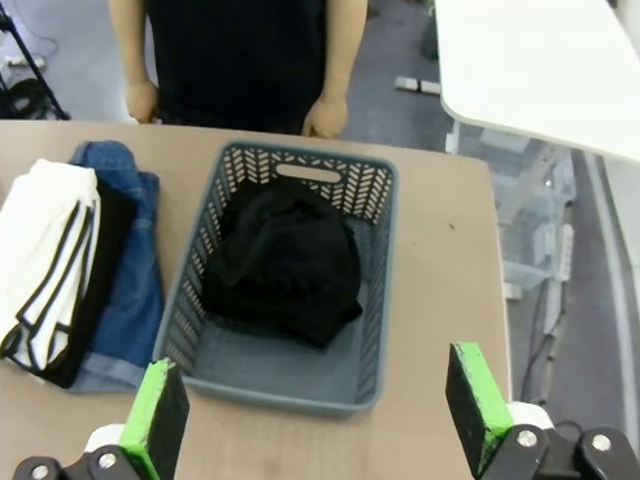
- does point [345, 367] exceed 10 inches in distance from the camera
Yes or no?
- Yes
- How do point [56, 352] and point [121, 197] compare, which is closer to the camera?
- Point [56, 352]
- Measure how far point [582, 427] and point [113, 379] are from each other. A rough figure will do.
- 60 inches
